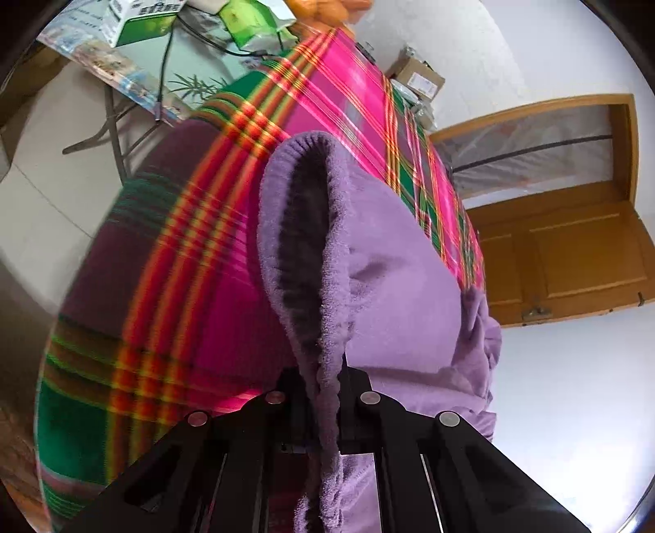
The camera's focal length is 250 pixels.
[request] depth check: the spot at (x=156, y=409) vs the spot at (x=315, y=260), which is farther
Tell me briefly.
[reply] The spot at (x=315, y=260), it's more distant.
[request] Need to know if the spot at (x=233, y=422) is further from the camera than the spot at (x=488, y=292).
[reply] nope
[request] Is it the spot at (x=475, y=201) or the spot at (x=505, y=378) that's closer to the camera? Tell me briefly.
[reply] The spot at (x=505, y=378).
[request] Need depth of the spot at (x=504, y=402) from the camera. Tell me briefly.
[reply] About 105.6 cm from the camera.
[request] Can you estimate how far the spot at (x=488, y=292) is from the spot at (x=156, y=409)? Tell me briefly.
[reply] Best guess: 156.0 cm.
